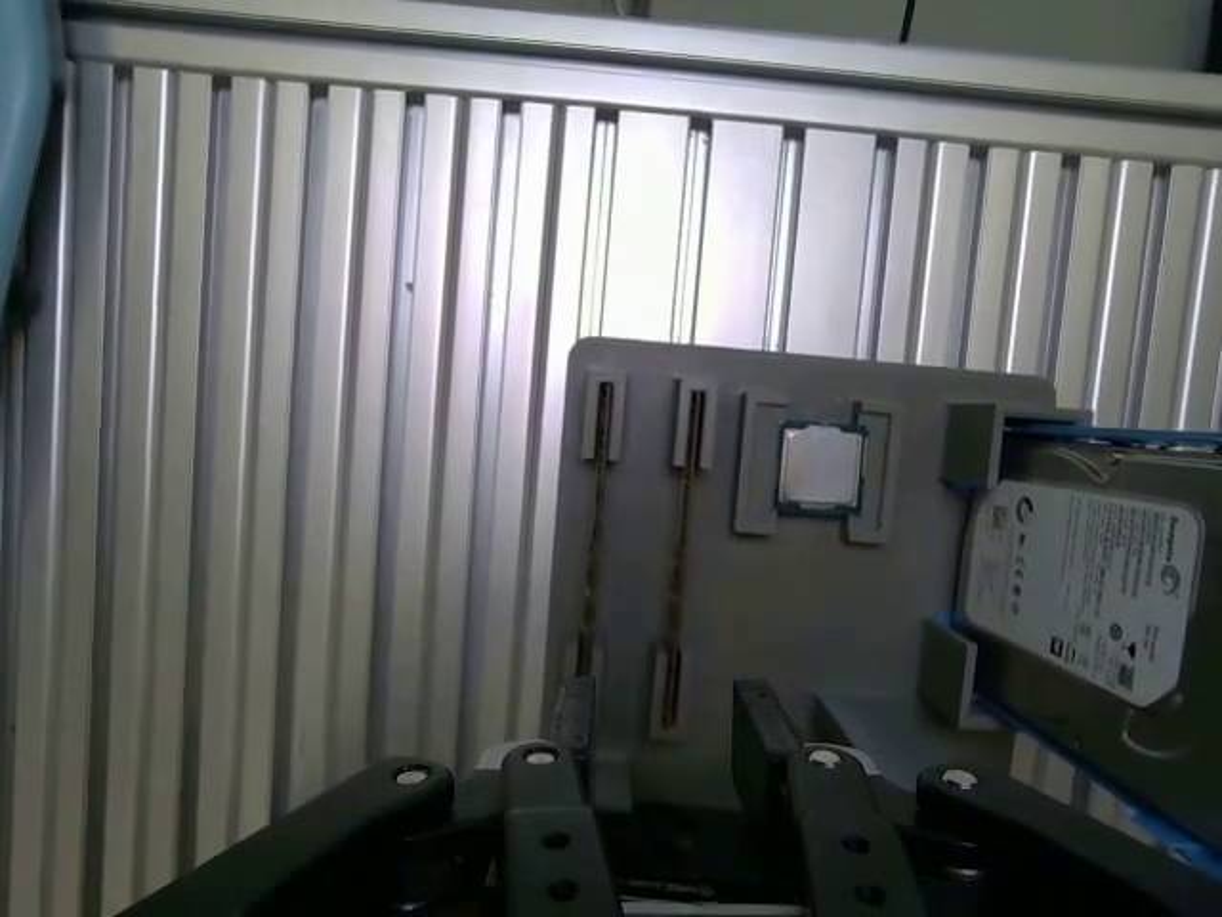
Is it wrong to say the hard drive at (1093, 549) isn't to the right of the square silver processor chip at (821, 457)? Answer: yes
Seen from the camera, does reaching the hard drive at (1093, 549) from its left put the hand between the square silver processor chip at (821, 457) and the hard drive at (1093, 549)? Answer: yes
